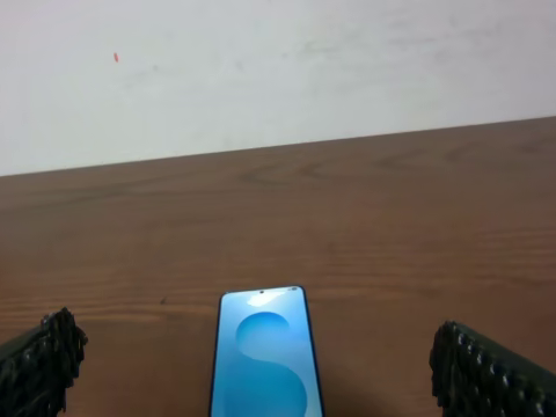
What's the range from the camera to the pale wall at (229, 68) (centimetres)?
About 54.7 cm.
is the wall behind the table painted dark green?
no, it's whitish
Tell me the distance between the camera and the spot at (241, 379). Answer in centimetres.
About 26.0 cm.
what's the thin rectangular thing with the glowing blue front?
it's a smartphone with its screen on.
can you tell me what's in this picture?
a phone with a lit blue screen lies on a brown wooden surface in front of a pale wall, with black ridged gripper fingers at both lower corners.
Depth difference? the spot at (100, 107) vs. the spot at (199, 284). Answer in centimetres.
About 20.7 cm.
